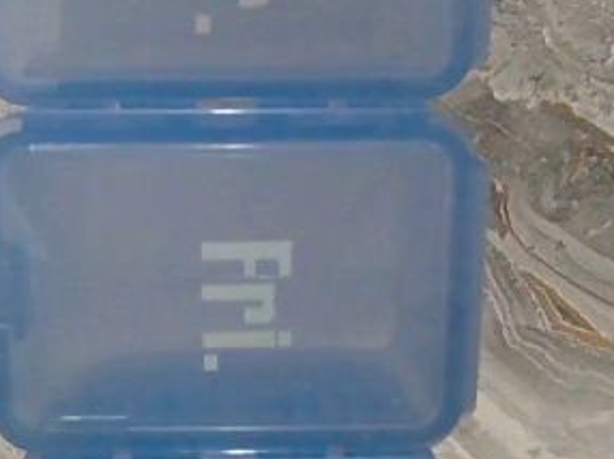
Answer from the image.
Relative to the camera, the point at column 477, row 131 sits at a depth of 0.226m.
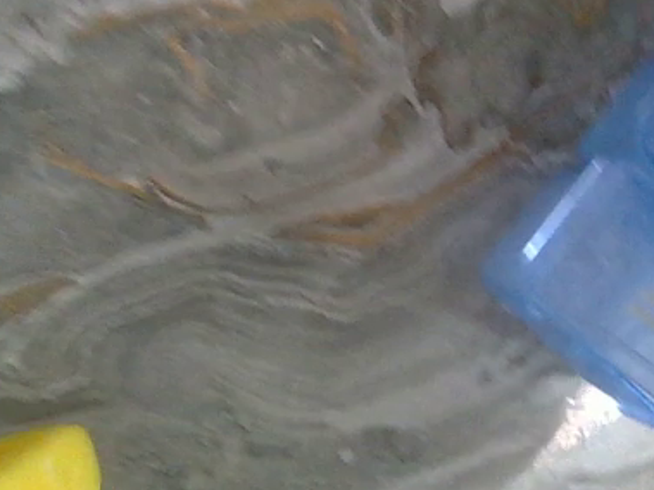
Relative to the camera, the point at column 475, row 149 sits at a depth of 0.118m.
